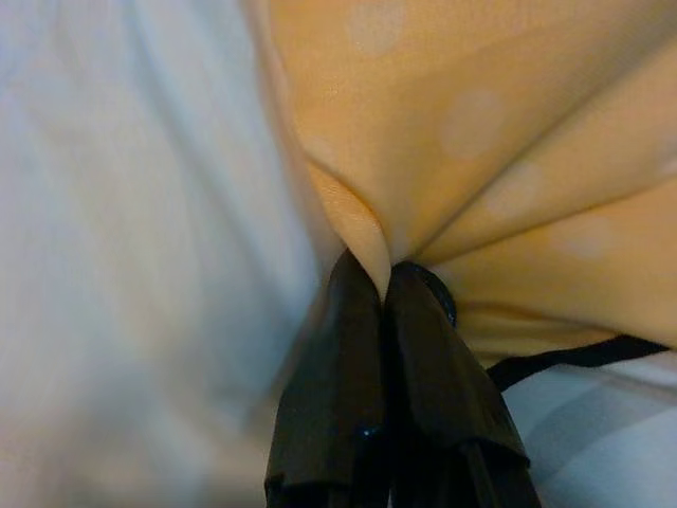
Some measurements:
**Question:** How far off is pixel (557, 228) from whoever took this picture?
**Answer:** ~3.2 in

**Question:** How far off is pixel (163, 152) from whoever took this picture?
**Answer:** ~3.5 in

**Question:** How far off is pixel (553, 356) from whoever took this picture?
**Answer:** ~3.4 in

